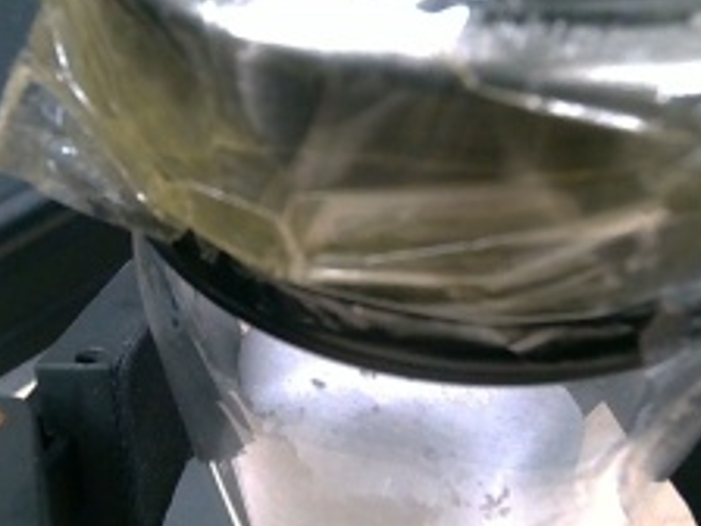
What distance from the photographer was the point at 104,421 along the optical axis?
0.073 m

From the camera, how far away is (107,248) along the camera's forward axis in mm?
270

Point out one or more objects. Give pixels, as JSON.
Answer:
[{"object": "taped lid", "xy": [505, 176]}]

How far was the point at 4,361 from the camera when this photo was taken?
0.265 metres

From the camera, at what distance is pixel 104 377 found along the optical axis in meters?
0.071

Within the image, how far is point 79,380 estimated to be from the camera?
0.072m

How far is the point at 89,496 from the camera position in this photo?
0.251ft

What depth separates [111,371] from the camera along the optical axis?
0.234 ft
